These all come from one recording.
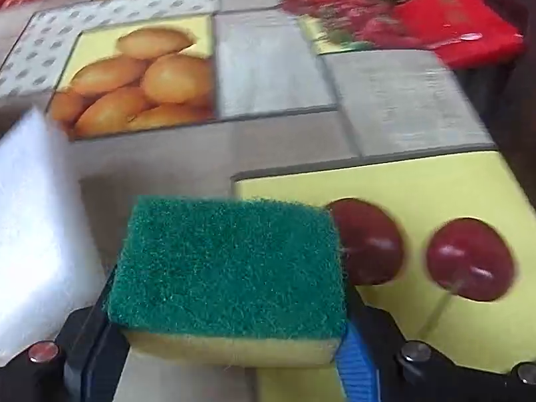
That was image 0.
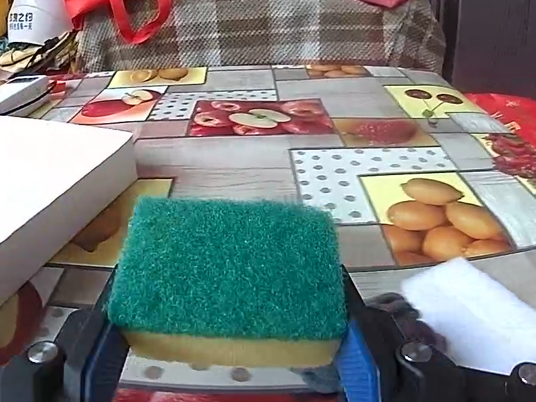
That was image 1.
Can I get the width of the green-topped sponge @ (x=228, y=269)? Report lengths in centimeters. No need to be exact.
6 centimetres
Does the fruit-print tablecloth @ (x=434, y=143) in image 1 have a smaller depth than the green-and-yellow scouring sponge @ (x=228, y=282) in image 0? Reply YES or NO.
NO
